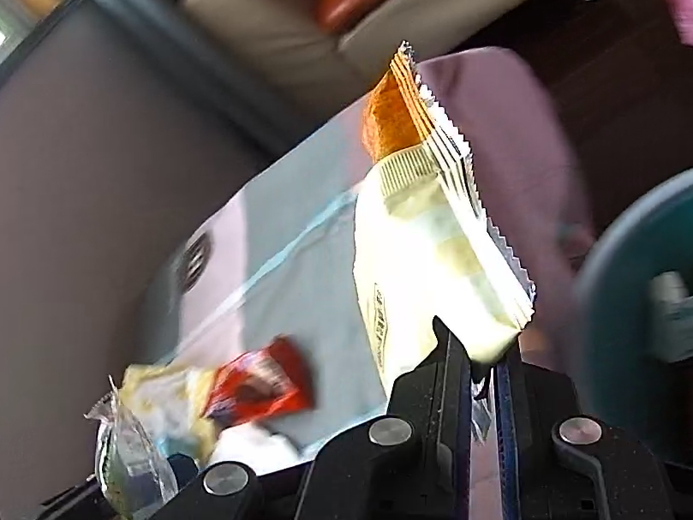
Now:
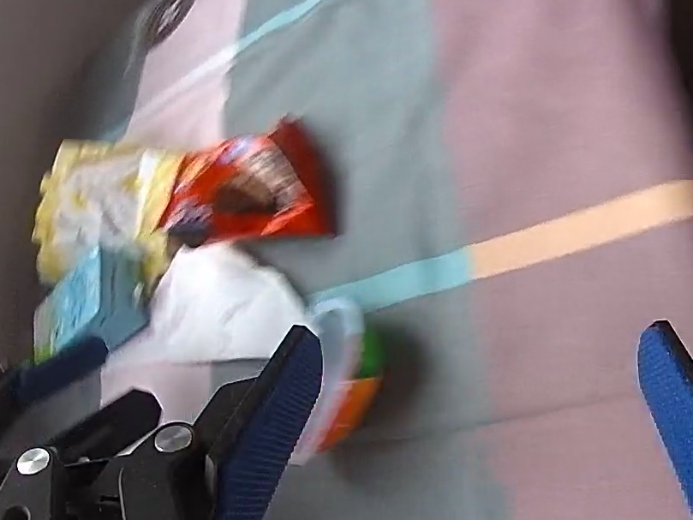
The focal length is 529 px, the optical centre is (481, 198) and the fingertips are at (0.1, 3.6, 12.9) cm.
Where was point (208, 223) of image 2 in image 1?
[233, 410]
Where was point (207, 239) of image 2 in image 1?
[234, 421]
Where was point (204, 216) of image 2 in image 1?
[230, 405]
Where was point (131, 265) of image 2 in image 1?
[190, 448]
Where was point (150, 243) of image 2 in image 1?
[201, 432]
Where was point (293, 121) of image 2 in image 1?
[284, 337]
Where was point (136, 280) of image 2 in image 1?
[195, 457]
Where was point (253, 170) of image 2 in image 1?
[258, 373]
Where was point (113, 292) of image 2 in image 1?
[180, 465]
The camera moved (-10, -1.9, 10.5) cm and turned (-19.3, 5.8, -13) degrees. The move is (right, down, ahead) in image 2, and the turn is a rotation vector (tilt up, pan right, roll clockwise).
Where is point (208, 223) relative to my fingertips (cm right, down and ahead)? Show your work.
Match in image 1: (233, 410)
Lens distortion: too large to triangulate
Estimated depth ≈ 23.3 cm
Right of the camera ≈ -13.3 cm
Down from the camera ≈ 1.2 cm
From the fingertips = (right, down, depth) − fingertips = (-13.3, 1.2, 23.3) − (0.1, 3.6, 12.9) = (-13.4, -2.4, 10.4) cm
Between the fingers? no
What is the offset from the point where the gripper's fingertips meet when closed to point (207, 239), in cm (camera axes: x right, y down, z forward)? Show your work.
Match in image 1: (234, 421)
Lens distortion: too large to triangulate
Estimated depth ≈ 24.1 cm
Right of the camera ≈ -13.8 cm
Down from the camera ≈ 2.1 cm
From the fingertips = (right, down, depth) − fingertips = (-13.8, 2.1, 24.1) − (0.1, 3.6, 12.9) = (-13.9, -1.5, 11.2) cm
Between the fingers? no
